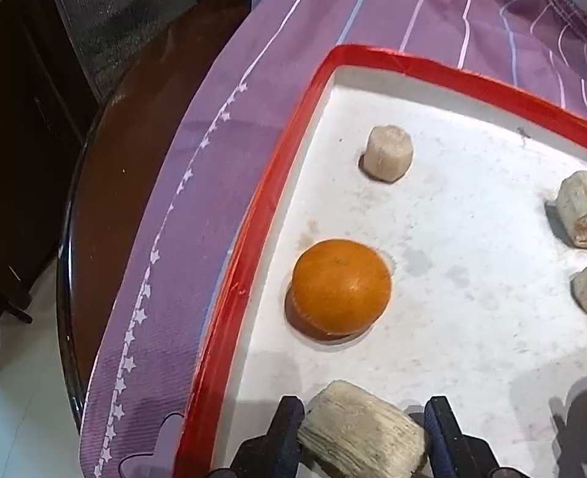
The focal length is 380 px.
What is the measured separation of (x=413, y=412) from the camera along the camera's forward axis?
119 mm

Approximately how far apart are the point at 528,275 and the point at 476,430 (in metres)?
0.08

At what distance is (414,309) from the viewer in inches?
5.58

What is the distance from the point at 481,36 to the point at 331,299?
255 millimetres

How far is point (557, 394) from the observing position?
0.12 meters

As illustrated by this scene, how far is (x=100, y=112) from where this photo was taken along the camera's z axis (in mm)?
278

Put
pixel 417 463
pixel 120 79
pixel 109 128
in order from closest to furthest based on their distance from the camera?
pixel 417 463 → pixel 109 128 → pixel 120 79

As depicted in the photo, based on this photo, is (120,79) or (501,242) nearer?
(501,242)

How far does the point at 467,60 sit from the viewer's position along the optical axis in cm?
22.4

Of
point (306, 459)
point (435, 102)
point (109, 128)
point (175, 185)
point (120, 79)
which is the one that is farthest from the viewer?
point (120, 79)

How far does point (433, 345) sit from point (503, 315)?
0.04m

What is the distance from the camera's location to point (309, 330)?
0.14 m

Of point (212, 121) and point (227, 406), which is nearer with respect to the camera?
point (227, 406)

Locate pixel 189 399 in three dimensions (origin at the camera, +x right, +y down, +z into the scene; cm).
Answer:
(-3.2, 4.5, 9.9)

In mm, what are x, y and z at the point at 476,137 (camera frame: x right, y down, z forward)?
(105, -65, 201)

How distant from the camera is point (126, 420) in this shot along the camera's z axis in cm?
13.8

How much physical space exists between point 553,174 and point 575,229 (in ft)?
0.18

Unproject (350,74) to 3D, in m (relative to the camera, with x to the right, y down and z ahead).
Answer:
(0.030, -0.102, 0.214)

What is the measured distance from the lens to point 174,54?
1.046 feet

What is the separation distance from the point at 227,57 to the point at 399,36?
0.12 meters

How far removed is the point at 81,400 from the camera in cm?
15.4

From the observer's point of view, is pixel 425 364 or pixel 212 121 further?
pixel 212 121

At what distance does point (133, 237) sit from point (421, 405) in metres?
0.17
